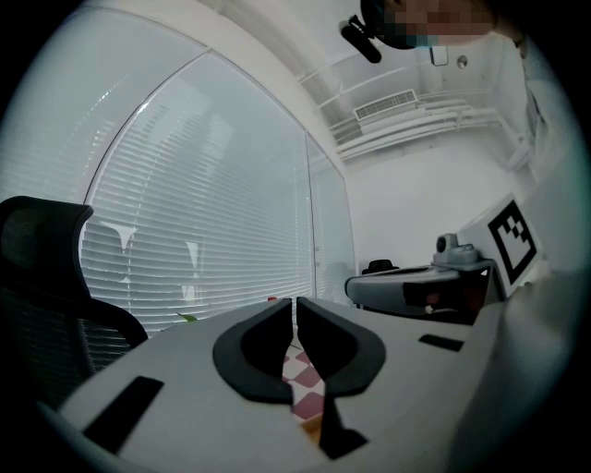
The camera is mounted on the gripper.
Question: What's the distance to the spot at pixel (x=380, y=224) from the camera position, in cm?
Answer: Approx. 178.9 centimetres.

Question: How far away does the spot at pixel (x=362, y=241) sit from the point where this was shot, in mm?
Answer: Approx. 1903 millimetres.

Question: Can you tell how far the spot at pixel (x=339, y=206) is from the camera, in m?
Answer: Approx. 1.554 metres.

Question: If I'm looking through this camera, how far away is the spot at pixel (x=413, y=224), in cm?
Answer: Approx. 153.3 centimetres.

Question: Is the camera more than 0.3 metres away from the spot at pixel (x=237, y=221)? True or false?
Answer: True.

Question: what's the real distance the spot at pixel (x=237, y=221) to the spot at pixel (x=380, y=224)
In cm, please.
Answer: Approx. 192.8 centimetres.

